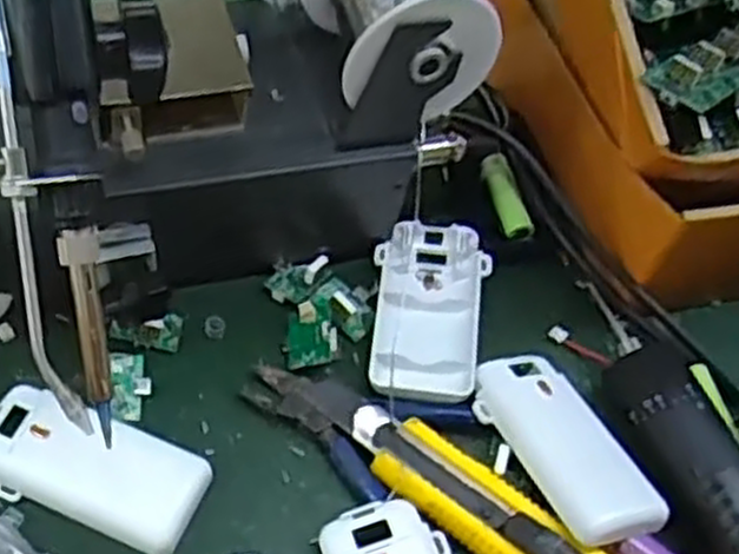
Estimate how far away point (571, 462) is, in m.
0.385
